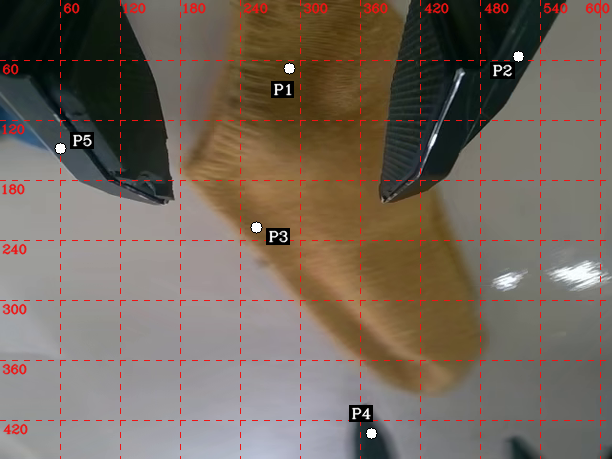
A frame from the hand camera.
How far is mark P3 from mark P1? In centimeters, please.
6.2 centimetres
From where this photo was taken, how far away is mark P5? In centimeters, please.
6.7 centimetres
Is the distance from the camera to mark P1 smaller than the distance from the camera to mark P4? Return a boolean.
true
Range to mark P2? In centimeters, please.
5.7 centimetres
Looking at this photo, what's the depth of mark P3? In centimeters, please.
14.4 centimetres
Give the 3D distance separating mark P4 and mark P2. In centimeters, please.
19.5 centimetres
